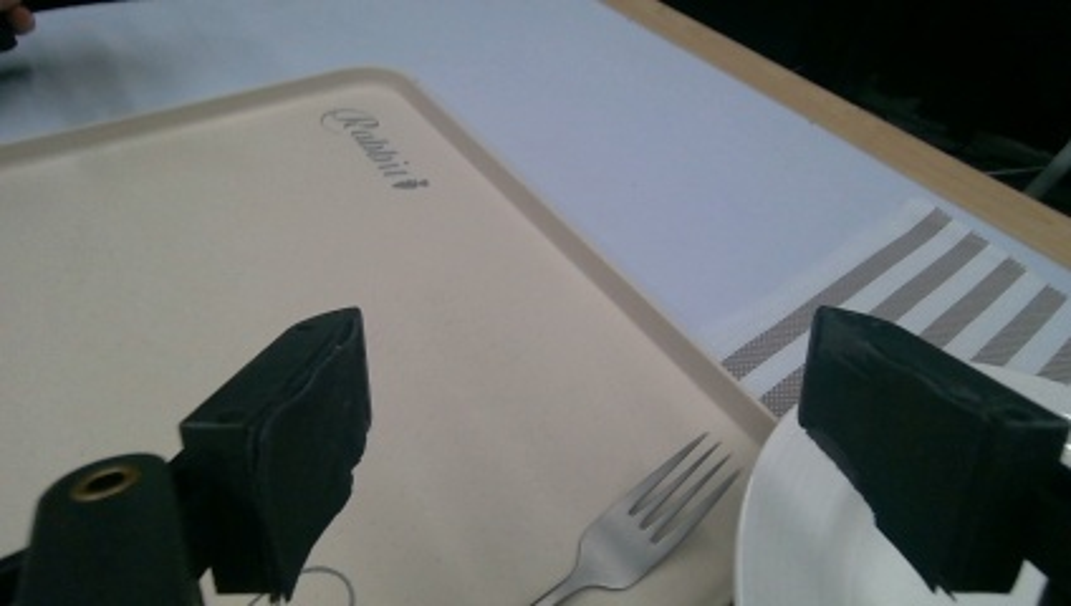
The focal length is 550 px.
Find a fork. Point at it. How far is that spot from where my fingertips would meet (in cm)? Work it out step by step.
Where the fingertips would meet: pixel (578, 334), depth ≈ 11.2 cm
Fork: pixel (640, 528), depth ≈ 19.4 cm
Ahead = object depth - fingertip depth = 19.4 - 11.2 = 8.2 cm
Right of the fingertips ≈ 2.9 cm
Down from the fingertips ≈ 7.4 cm
Total distance = √(ahead² + right² + down²) = √(8.2² + 2.9² + 7.4²) = 11.4 cm
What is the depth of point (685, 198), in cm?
33.0
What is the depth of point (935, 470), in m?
0.068
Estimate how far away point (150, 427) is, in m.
0.206
